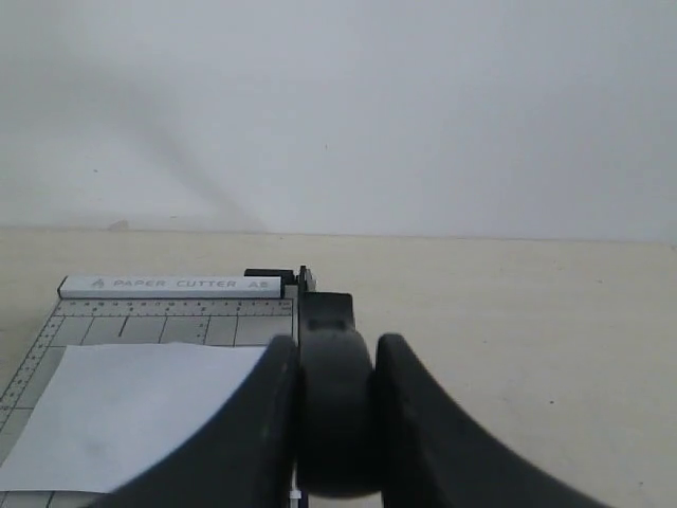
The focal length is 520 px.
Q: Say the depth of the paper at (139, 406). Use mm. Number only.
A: 307
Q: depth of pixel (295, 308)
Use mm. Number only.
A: 391
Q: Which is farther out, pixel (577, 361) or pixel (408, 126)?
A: pixel (408, 126)
